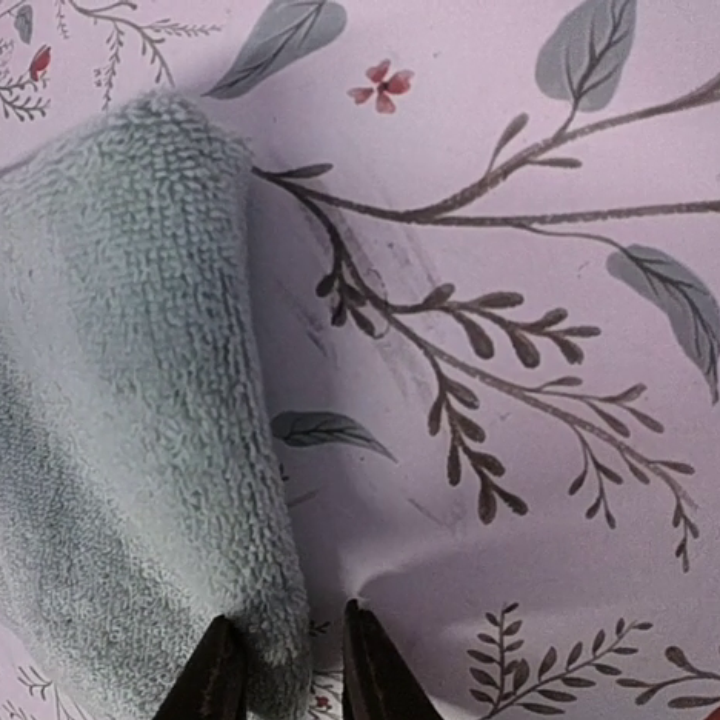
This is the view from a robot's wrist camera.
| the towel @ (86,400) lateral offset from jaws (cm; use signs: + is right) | -4.3 |
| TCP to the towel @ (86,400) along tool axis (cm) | 3.0 |
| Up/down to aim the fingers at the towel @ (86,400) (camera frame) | up |
